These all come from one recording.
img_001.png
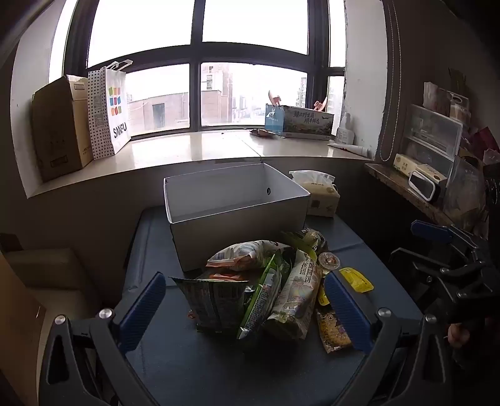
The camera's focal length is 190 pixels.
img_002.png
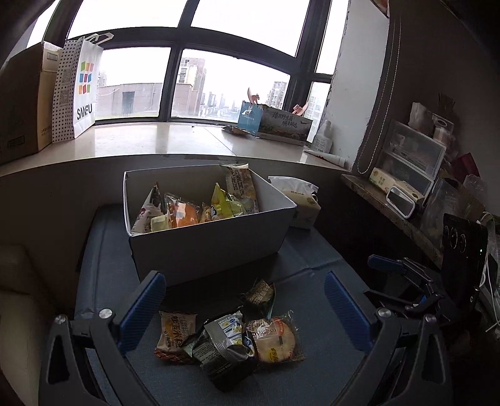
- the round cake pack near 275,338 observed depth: 22.8 cm
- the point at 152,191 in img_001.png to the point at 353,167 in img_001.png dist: 74.7 cm
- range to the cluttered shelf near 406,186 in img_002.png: 56.0 cm
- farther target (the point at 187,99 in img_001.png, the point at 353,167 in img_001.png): the point at 187,99 in img_001.png
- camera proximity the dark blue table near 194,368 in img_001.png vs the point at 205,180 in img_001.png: the dark blue table near 194,368 in img_001.png
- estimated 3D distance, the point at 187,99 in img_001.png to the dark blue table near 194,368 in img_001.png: 111.2 cm
